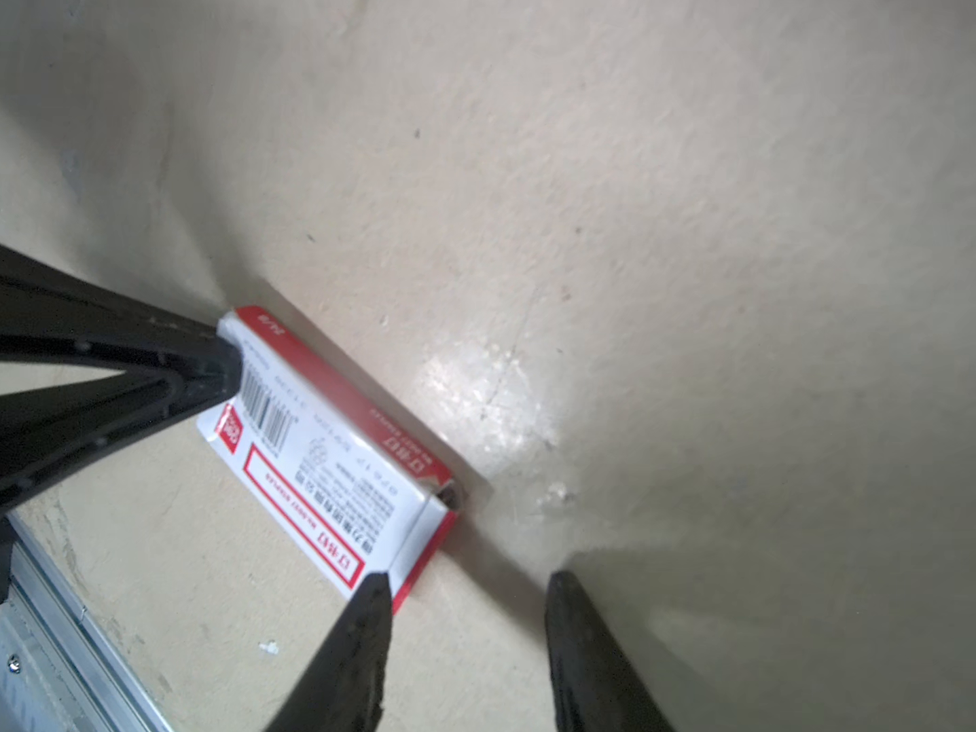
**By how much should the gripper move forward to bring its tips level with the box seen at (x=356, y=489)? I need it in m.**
Approximately 0.02 meters.

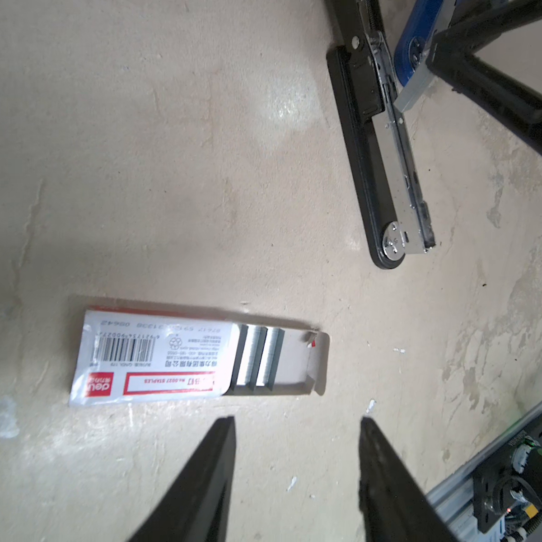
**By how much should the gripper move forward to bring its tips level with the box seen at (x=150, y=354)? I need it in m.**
Approximately 0.05 meters.

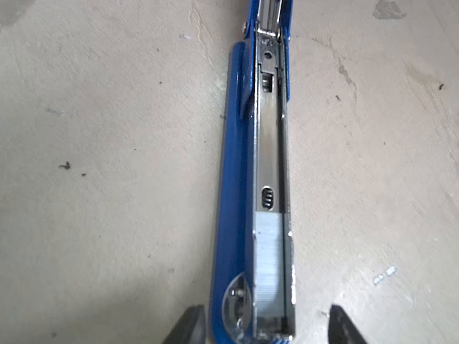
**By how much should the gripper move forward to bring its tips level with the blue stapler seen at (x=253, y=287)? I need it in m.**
Approximately 0.01 meters.

